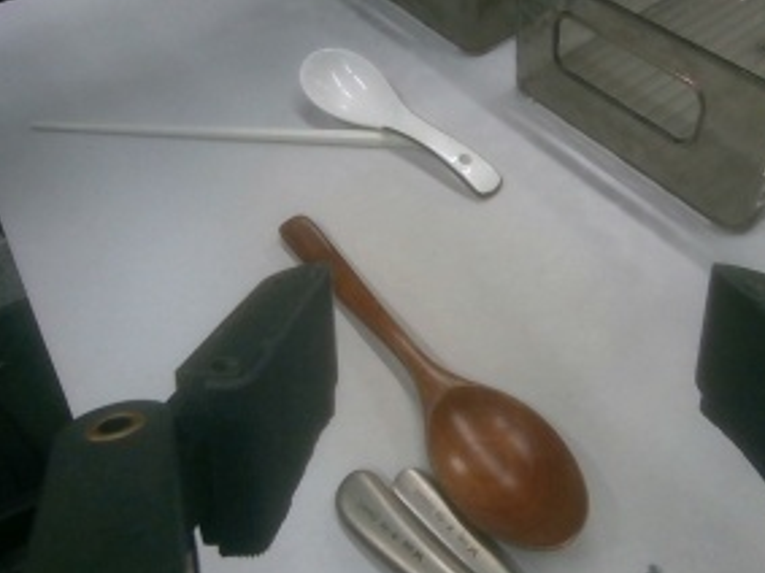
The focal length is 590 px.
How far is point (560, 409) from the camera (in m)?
0.22
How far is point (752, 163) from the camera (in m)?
0.23
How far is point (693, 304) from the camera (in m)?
0.24
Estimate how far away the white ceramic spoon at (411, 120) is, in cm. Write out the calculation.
Real span ≈ 10.8 cm
Edges: (302, 63), (477, 155)
Apparent span = √((477 - 302)² + (155 - 63)²) = 198 px
Distance from the camera = focal length × real span / apparent span = 590 × 10.8 / 198 = 32.2 cm
